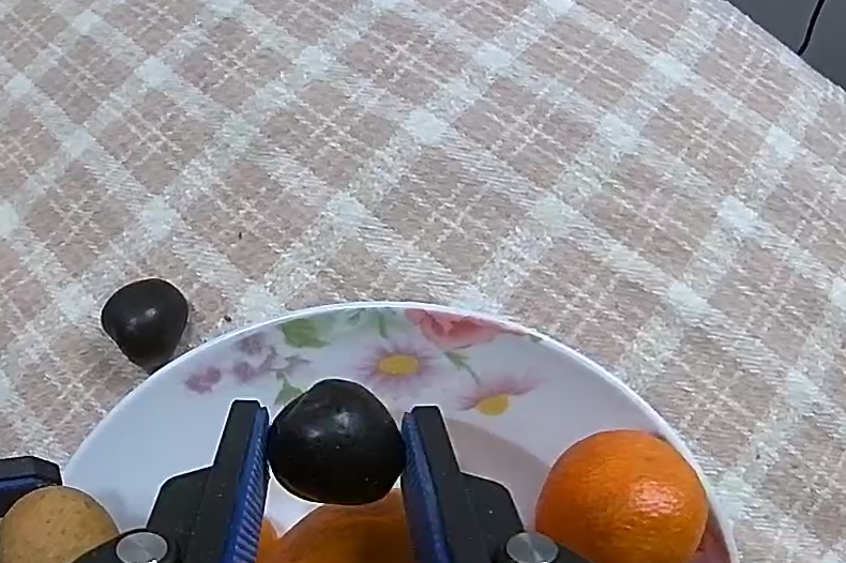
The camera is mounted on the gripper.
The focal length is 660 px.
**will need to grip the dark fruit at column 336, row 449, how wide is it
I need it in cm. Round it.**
Around 2 centimetres.

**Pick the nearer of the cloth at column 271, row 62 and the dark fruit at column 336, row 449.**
The dark fruit.

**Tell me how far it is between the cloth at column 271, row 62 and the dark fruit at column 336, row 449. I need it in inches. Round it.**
Around 6 inches.

